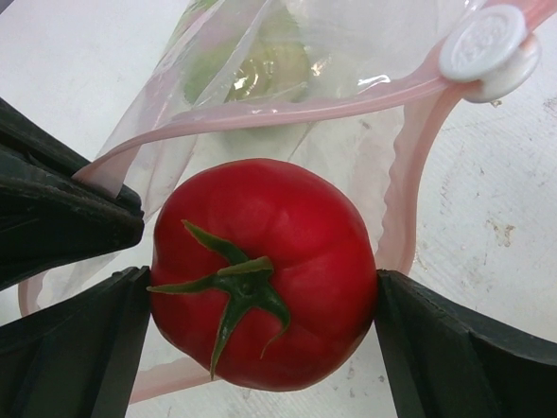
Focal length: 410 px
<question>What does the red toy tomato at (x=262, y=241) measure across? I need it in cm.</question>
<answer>Approx. 6.9 cm</answer>
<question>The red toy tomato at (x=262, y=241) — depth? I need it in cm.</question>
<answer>Approx. 11.2 cm</answer>
